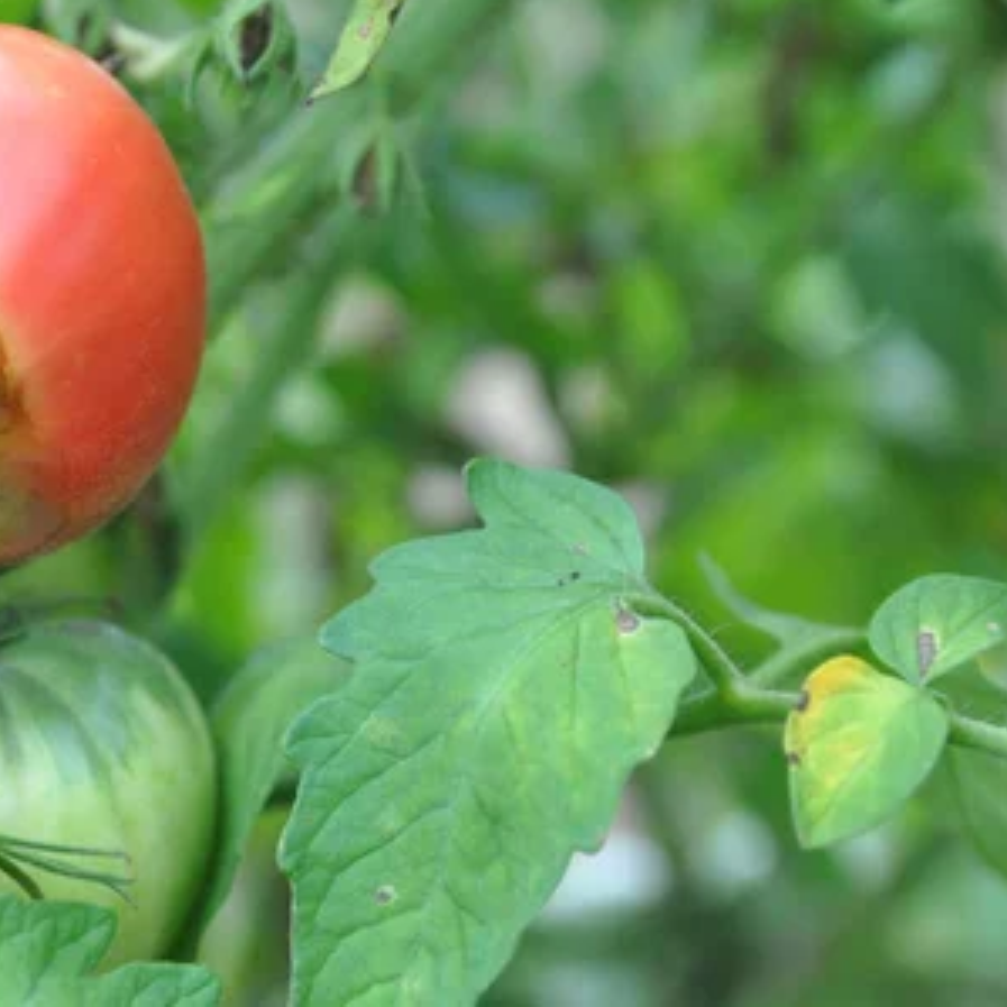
The width of the yellow-green leaf located at column 857, row 749 is 2 cm.
Relative to the camera, the yellow-green leaf located at column 857, row 749 sits at a depth of 43 cm.
